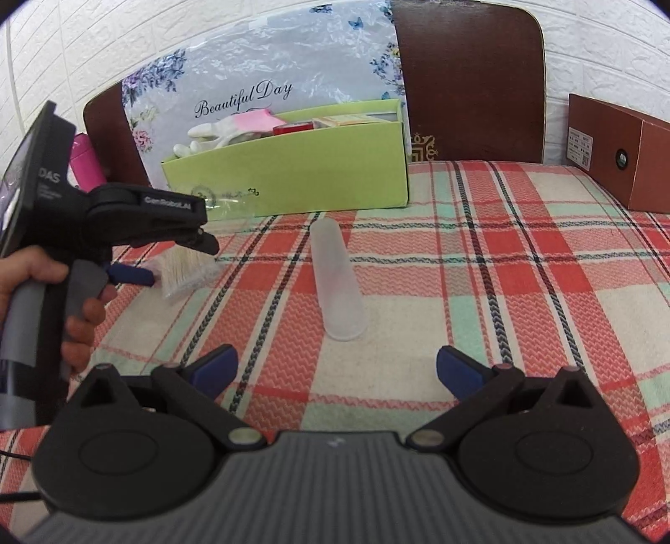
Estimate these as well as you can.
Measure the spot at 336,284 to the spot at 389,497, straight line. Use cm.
18.9 cm.
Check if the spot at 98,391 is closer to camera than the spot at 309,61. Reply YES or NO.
YES.
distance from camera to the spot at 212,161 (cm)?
30.4 cm.
